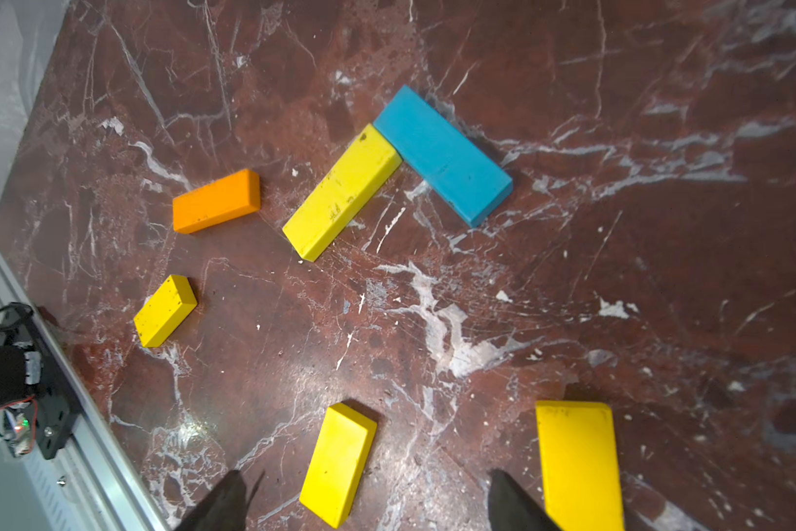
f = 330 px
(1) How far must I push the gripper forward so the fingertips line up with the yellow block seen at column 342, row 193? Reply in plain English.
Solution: Around 0.158m forward.
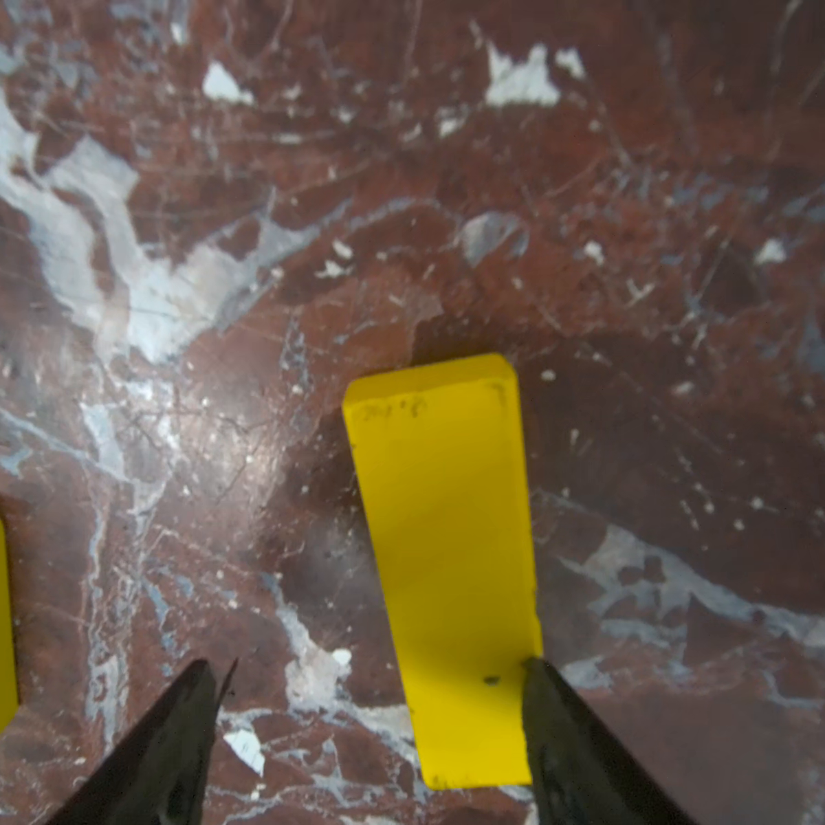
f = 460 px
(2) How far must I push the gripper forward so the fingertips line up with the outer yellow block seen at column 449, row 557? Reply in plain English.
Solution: Around 0.006m forward.
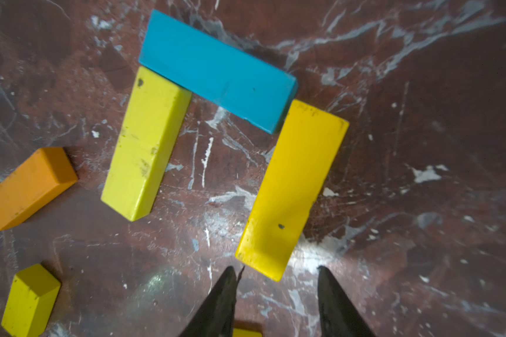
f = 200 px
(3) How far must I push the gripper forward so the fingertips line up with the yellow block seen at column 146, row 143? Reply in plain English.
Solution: Around 0.051m forward.
